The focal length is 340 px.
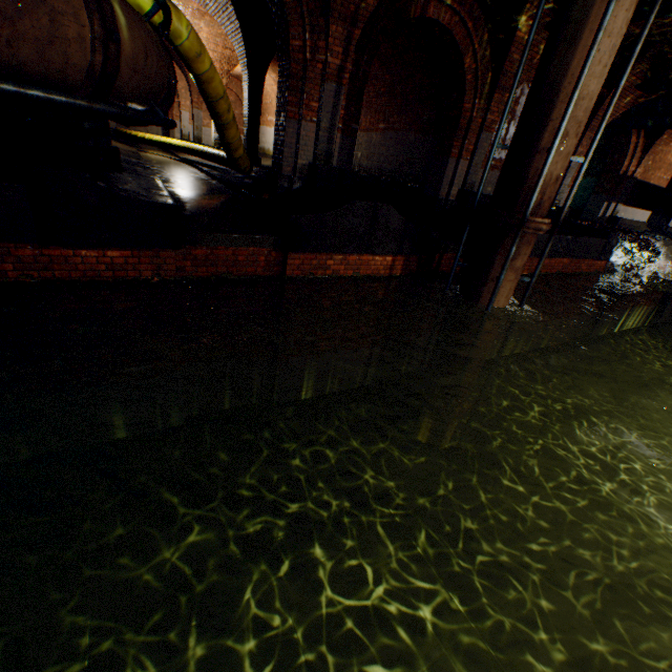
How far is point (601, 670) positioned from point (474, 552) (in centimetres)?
216

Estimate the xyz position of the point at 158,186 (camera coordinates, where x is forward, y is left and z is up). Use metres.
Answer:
(6.01, 3.18, 2.68)

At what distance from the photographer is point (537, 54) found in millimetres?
8391

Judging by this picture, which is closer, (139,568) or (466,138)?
(139,568)

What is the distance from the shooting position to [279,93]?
23.7 ft

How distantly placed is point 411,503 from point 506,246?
5.46 metres

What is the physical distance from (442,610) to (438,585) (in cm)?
36

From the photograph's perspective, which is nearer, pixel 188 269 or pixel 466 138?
pixel 188 269

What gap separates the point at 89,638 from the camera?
4418 millimetres

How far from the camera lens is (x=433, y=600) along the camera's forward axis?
5496 mm

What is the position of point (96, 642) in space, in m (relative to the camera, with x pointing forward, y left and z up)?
(4.40, 3.14, -4.01)

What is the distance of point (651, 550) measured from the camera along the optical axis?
699 centimetres

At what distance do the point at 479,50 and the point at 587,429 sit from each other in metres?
11.1

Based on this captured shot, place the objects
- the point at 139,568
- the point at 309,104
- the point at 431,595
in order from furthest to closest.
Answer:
1. the point at 309,104
2. the point at 431,595
3. the point at 139,568

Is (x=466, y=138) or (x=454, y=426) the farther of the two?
(x=466, y=138)

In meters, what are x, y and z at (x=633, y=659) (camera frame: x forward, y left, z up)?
(5.34, -4.73, -5.15)

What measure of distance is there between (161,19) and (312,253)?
373cm

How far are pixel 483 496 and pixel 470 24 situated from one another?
10980 mm

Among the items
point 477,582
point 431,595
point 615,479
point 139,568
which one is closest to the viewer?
point 139,568

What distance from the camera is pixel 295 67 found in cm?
673

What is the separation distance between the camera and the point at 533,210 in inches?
231

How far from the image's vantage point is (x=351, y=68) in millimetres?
7066

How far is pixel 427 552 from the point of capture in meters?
6.18
